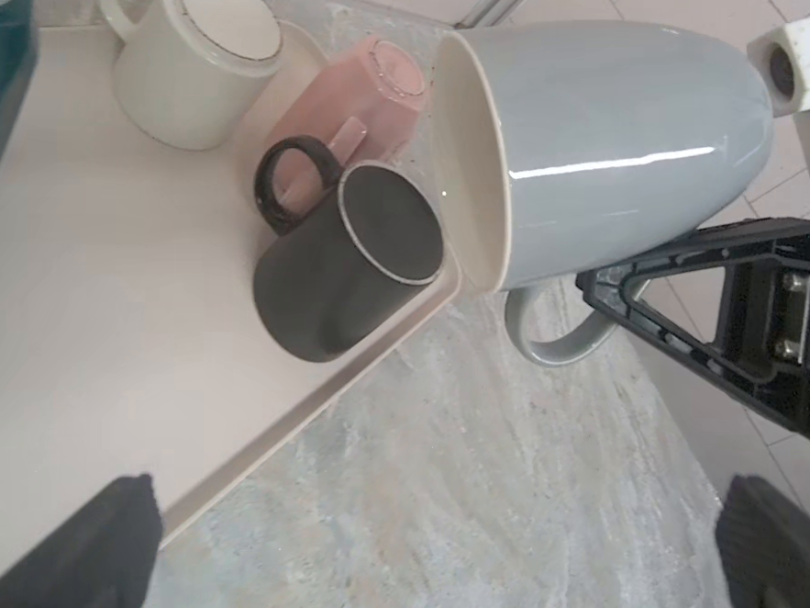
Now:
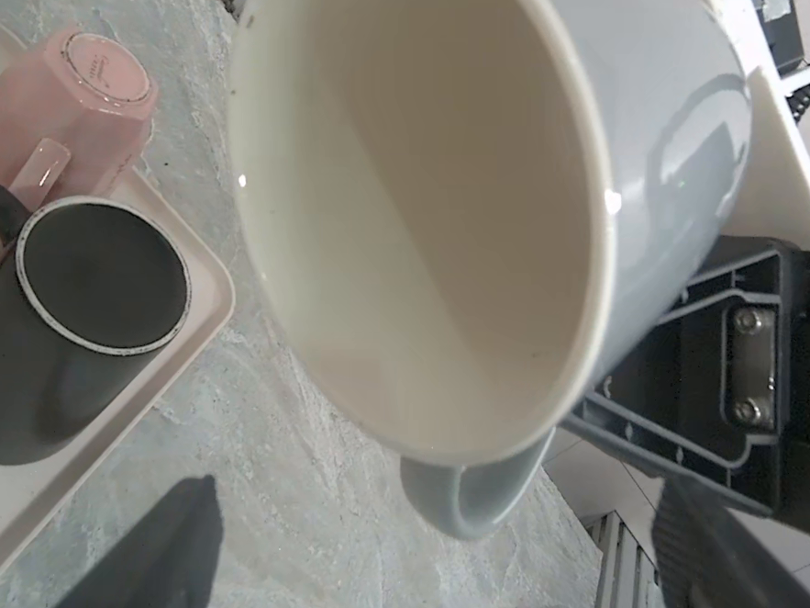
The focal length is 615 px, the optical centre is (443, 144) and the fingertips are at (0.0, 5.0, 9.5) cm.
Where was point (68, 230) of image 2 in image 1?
[368, 183]
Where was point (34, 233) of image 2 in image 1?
[348, 181]
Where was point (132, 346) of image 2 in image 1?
[409, 278]
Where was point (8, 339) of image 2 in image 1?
[321, 259]
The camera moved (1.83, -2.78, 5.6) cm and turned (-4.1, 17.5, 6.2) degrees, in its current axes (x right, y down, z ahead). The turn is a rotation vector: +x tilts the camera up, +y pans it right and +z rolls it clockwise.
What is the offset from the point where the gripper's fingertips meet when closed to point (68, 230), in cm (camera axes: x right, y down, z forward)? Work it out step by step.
Match in image 1: (368, 183)
Lens distortion: small
Corrected for the turn = (368, 183) rotated by (4.1, -17.5, -6.2) degrees = (167, 160)
Shift in x = 167 − 68 = 99 px
Pixels from centre = 167 − 443 = -276 px
Depth = (focal length × move right − pixels from centre × move ahead) / shift = (615 × 1.83 − (-276) × 5.6) / 99 = (1125.45 − (-1545.6)) / 99 = 2671.05 / 99 = 27.0 cm
Right of the camera ≈ -16.4 cm
Down from the camera ≈ 3.5 cm
Offset = (right, down, depth) − fingertips = (-16.4, 3.5, 27.0) − (0.0, 5.0, 9.5) = (-16.4, -1.5, 17.5) cm
Between the fingers? no
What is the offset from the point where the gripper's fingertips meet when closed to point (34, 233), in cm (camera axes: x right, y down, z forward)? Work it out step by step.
Match in image 1: (348, 181)
Lens distortion: small
Corrected for the turn = (348, 181) rotated by (4.1, -17.5, -6.2) degrees = (143, 160)
Shift in x = 143 − 34 = 109 px
Pixels from centre = 143 − 443 = -300 px
Depth = (focal length × move right − pixels from centre × move ahead) / shift = (615 × 1.83 − (-300) × 5.6) / 109 = (1125.45 − (-1680)) / 109 = 2805.45 / 109 = 25.7 cm
Right of the camera ≈ -17.0 cm
Down from the camera ≈ 3.4 cm
Offset = (right, down, depth) − fingertips = (-17.0, 3.4, 25.7) − (0.0, 5.0, 9.5) = (-17.0, -1.6, 16.2) cm
Between the fingers? no
